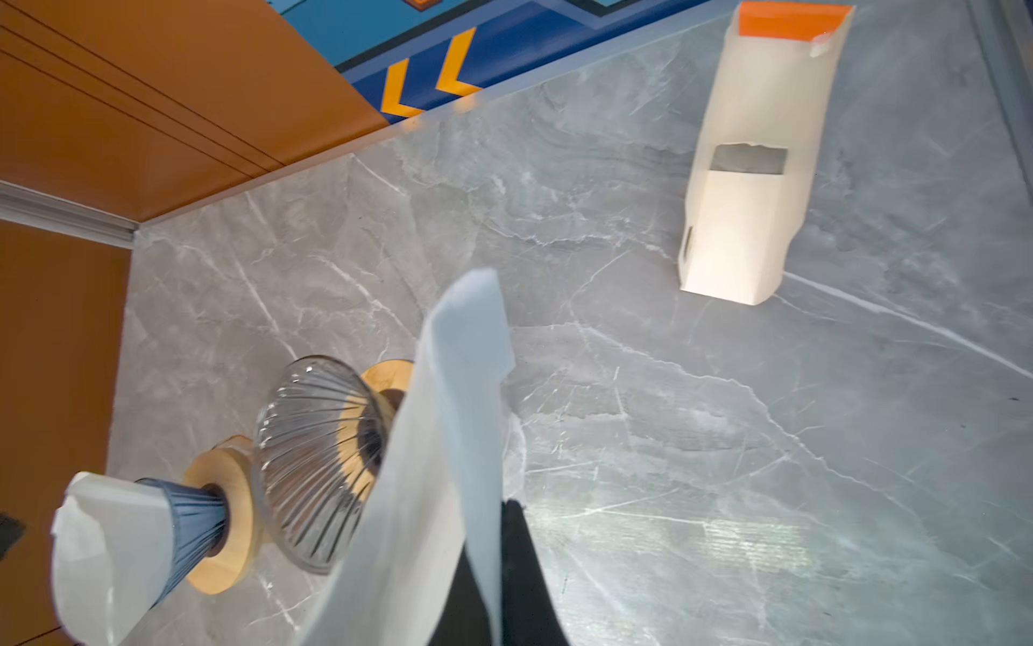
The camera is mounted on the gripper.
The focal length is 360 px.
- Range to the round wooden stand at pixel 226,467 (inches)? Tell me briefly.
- Estimated at 13.6 inches.
